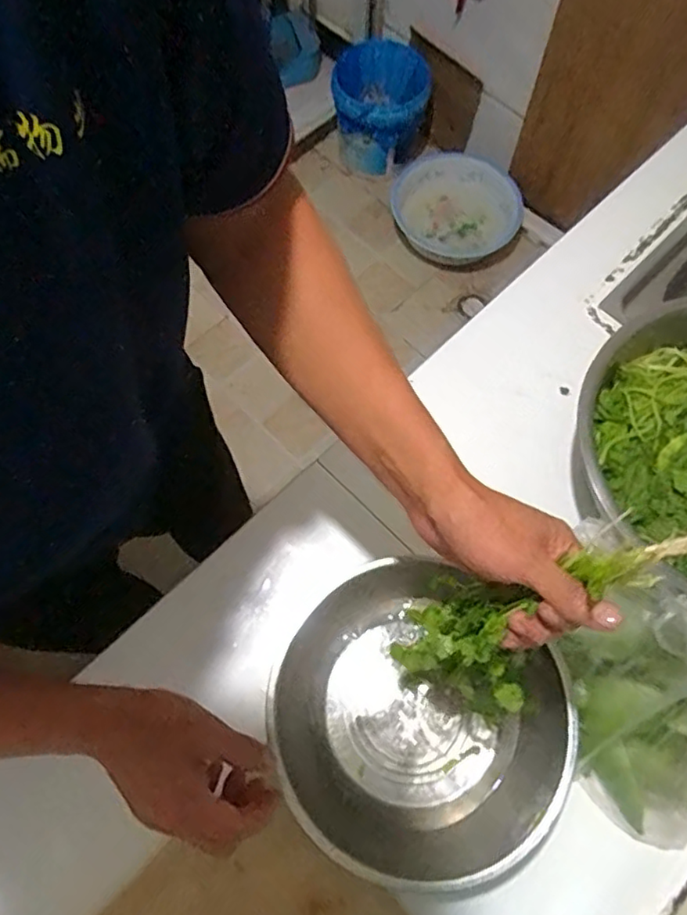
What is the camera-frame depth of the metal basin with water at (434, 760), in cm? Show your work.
Edge pixels: (417, 556), (417, 892)
Physical size across the line of sight ~ 30.6 cm
Size in pixels = 892 - 556 = 336 px
Focal length ~ 610 px
Depth = focal length * physical size / size in pixels = 610 * 30.6 / 336 = 55.6 cm
